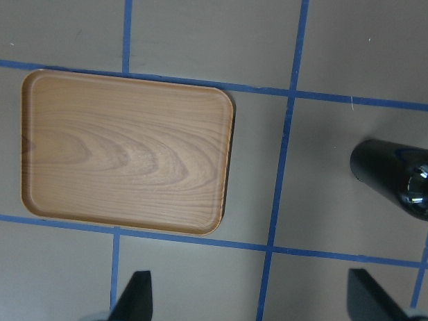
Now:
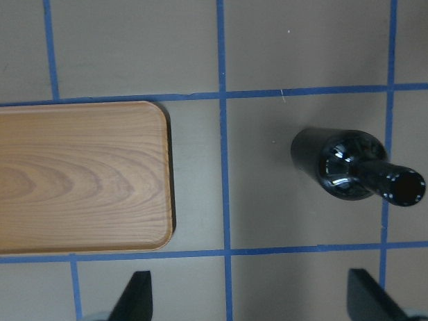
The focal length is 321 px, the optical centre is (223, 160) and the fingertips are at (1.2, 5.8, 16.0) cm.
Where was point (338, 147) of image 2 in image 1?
[424, 168]
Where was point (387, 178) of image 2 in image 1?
out of view
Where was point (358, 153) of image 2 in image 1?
out of view
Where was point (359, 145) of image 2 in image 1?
out of view
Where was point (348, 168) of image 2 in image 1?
out of view
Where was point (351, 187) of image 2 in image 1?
out of view
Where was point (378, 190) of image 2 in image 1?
out of view
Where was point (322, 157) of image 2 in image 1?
[404, 174]
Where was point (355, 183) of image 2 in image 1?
out of view
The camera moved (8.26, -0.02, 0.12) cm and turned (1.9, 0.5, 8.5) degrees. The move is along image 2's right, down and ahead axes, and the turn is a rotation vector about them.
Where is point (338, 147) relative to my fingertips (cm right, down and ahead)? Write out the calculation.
Match in image 1: (424, 168)
Lens distortion: small
Without the rotation = (424, 168) rotated by (-1.9, -0.5, -8.5) degrees = (420, 149)
Parallax in x = 420 - 338 = 82 px
Pixels from centre = 420 - 223 = 197 px
Depth = (focal length × move right - pixels from centre × move ahead) / parallax = (321 × 8.26 - 197 × 0.12) / 82 = (2651.46 - 23.64) / 82 = 2627.82 / 82 = 32.0 cm
Right of the camera = (x - centre x) × depth / focal length = (338 - 223) × 32.0 / 321 = 11.5 cm
Down from the camera = (y - centre y) × depth / focal length = (147 - 160) × 32.0 / 321 = -1.3 cm
From the fingertips = (right, down, depth) - fingertips = (11.5, -1.3, 32.0) - (1.2, 5.8, 16.0) = (10.3, -7.1, 16.0) cm
Between the fingers? no
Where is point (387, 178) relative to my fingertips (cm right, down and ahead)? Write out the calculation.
Match in image 1: out of view, so can't triangulate
Depth ≈ 23.7 cm
Right of the camera = (x - centre x) × depth / focal length = (387 - 223) × 23.7 / 321 = 12.1 cm
Down from the camera = (y - centre y) × depth / focal length = (178 - 160) × 23.7 / 321 = 1.3 cm
From the fingertips = (right, down, depth) - fingertips = (12.1, 1.3, 23.7) - (1.2, 5.8, 16.0) = (10.9, -4.5, 7.7) cm
Between the fingers? no
